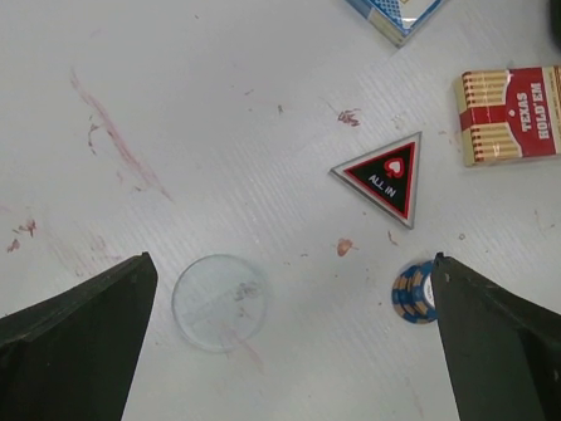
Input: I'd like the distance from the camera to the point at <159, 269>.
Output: About 33.5 cm from the camera.
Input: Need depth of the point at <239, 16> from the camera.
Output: Close to 35.5 cm.
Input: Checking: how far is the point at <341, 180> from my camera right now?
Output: I'd estimate 34.6 cm.
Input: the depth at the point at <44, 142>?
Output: It's about 34.1 cm away.
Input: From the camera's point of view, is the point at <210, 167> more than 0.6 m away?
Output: no
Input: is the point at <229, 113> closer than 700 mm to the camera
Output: yes
